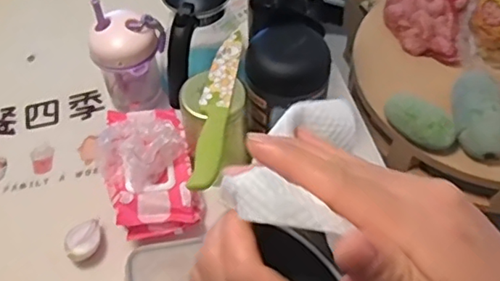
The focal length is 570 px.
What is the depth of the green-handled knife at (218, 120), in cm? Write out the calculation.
Opposite edges: (233, 32), (203, 191)
Actual size across the line of sight ≈ 19.5 cm
Size in the image = √((233 − 203)² + (191 − 32)²) = 162 px
Distance from the camera = focal length × actual size / size in the image = 570 × 19.5 / 162 = 68.6 cm
